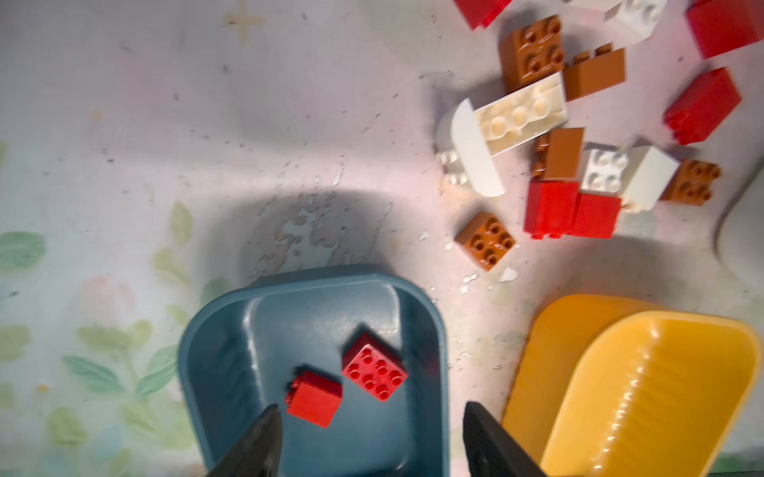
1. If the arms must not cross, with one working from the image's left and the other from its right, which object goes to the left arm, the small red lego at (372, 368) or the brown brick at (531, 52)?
the small red lego
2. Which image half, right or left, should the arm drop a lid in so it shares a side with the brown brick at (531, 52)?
right
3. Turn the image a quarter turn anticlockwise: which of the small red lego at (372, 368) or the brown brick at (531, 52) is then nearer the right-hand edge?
the small red lego
